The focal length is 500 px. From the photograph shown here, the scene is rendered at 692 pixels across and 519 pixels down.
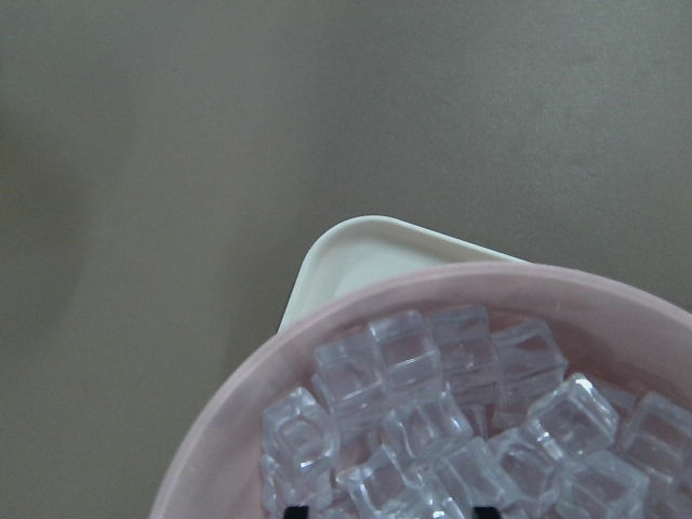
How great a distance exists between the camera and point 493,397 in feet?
0.59

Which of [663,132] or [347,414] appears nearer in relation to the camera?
[347,414]

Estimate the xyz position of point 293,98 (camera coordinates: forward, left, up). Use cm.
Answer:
(25.9, 2.8, 8.2)

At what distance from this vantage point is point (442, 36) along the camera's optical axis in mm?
256

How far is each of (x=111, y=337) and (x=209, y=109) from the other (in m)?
0.13

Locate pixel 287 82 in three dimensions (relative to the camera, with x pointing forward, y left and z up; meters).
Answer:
(0.260, 0.031, 0.091)

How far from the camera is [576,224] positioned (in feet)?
0.78

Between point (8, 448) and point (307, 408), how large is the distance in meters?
0.18

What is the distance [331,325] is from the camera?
0.17 metres

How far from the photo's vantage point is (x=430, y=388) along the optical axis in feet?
0.58

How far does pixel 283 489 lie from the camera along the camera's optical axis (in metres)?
0.18

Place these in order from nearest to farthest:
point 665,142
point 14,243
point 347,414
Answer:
point 347,414 → point 665,142 → point 14,243

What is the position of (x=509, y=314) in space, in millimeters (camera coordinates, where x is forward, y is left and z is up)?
(178, -58, -20)

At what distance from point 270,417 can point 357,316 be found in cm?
5.0

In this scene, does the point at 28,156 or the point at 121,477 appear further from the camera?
the point at 28,156

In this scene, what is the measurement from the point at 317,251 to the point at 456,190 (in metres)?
0.07

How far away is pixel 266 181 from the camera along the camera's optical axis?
0.26 metres

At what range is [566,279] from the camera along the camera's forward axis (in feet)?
0.47

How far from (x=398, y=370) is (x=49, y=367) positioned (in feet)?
0.62

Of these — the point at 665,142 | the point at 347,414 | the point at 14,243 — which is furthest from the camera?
the point at 14,243

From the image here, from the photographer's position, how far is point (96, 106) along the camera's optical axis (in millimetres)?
269

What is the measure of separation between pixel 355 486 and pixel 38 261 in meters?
0.20

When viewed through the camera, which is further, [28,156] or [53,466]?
[28,156]
